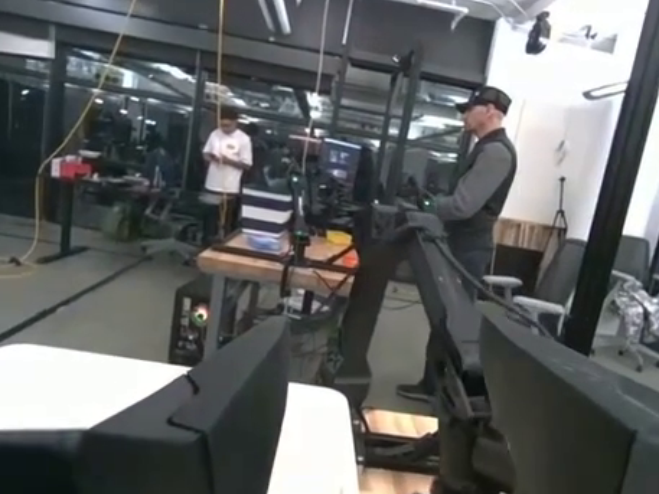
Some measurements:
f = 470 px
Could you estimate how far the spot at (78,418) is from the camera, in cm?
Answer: 51.4 centimetres
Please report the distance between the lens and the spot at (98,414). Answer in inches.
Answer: 20.2 inches
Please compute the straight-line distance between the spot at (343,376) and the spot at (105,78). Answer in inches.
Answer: 180.0 inches
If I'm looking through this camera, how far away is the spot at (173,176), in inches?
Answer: 177.4 inches
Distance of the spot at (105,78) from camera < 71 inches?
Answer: no
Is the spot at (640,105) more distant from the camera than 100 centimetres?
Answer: no
